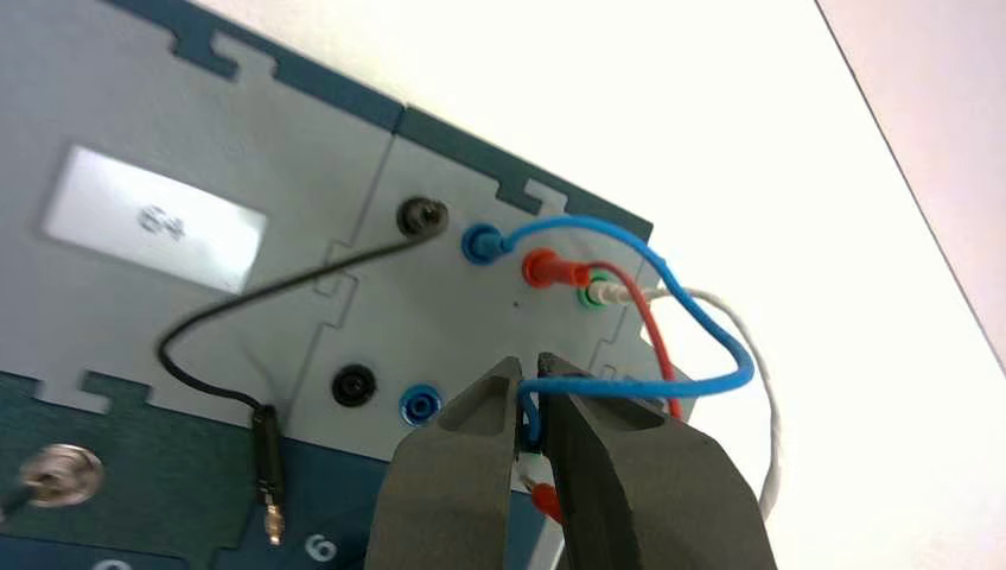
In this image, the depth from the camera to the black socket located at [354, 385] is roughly 16 cm.
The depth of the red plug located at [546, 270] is 17 cm.
